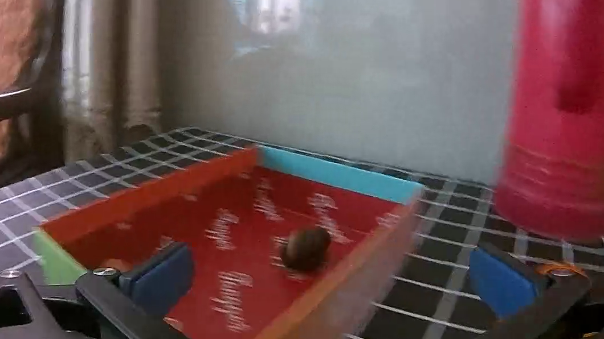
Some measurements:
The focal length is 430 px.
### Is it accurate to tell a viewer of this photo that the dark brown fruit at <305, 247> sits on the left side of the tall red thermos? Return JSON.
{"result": "yes"}

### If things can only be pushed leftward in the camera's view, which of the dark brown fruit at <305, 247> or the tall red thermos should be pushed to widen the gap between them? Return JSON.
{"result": "the dark brown fruit"}

